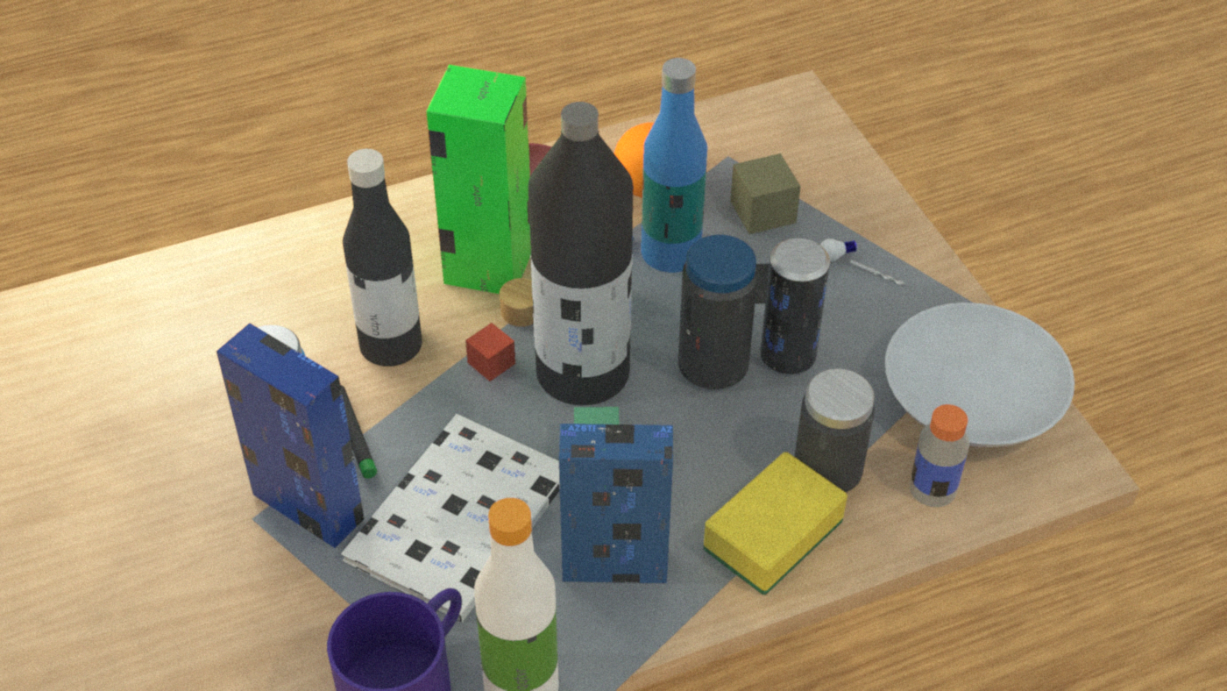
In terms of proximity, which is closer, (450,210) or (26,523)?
(26,523)

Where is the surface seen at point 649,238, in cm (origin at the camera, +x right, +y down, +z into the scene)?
(3.5, -10.4, 163.7)

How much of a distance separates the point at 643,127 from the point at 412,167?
3.488ft

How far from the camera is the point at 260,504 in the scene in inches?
57.80

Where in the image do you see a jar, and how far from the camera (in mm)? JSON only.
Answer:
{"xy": [836, 426], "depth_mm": 1403}

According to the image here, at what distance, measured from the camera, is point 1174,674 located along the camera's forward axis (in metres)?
2.083

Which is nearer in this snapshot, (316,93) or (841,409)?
(841,409)

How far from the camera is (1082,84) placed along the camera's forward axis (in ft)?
9.325

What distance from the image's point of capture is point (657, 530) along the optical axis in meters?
1.358

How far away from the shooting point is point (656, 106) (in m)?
2.798

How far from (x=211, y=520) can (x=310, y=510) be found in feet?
0.335

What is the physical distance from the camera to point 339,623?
1.302 meters

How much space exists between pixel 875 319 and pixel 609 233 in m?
0.349

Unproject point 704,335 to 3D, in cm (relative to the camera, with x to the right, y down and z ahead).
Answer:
(8.1, -0.9, 149.8)

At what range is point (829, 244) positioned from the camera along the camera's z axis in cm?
165.4

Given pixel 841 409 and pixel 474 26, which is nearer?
pixel 841 409

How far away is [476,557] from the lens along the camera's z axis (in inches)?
55.84

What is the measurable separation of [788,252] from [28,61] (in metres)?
1.843
